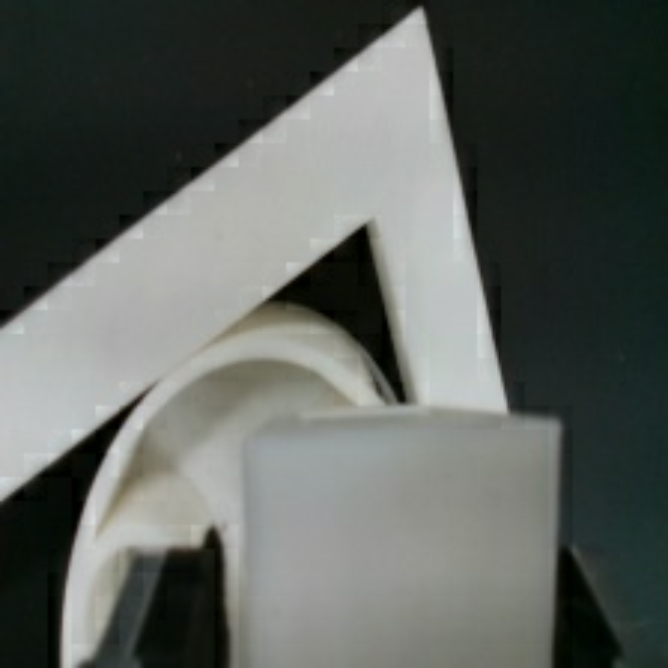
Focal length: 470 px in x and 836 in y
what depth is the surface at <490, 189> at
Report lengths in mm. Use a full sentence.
In camera coordinates, the surface at <490, 189> has a depth of 140 millimeters.
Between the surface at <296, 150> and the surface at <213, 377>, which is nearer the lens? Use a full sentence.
Checking the surface at <213, 377> against the surface at <296, 150>, the one with less depth is the surface at <296, 150>.
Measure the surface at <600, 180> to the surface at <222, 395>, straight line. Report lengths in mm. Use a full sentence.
A string stretched from the surface at <600, 180> to the surface at <222, 395> would measure 117 millimeters.
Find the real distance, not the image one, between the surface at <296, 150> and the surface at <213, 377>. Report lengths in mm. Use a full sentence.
A straight line from the surface at <296, 150> to the surface at <213, 377> would be 45 millimeters long.
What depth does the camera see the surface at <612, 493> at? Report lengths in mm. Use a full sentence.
The surface at <612, 493> appears at a camera distance of 153 millimeters.
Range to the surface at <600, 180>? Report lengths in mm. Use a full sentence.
The surface at <600, 180> is at a depth of 142 millimeters.
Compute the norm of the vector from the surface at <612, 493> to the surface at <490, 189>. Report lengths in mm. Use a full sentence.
Taking depth into account, the surface at <612, 493> and the surface at <490, 189> are 70 millimeters apart.
